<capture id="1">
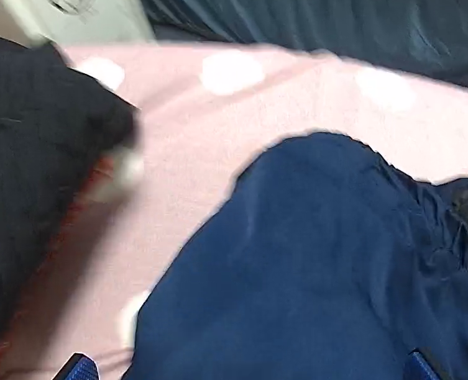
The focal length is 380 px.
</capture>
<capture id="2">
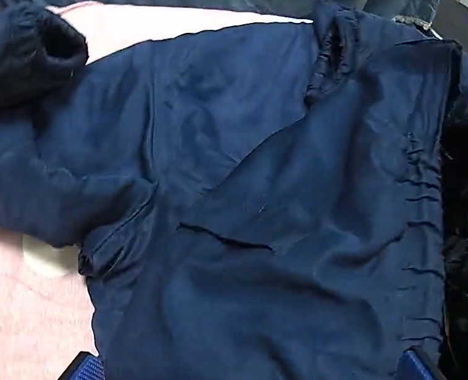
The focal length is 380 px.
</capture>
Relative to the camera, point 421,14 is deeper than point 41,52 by 0.575 m.
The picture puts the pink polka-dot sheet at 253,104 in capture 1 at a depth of 0.452 m.
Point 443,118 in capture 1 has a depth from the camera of 0.420 m.
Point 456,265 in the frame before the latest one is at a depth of 0.222 m.
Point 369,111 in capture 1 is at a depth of 0.435 m.
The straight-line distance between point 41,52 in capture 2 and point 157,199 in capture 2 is 0.152 m.
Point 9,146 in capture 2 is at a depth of 0.267 m.
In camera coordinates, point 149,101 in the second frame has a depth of 0.317 m.
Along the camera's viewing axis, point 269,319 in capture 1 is 0.153 m out.
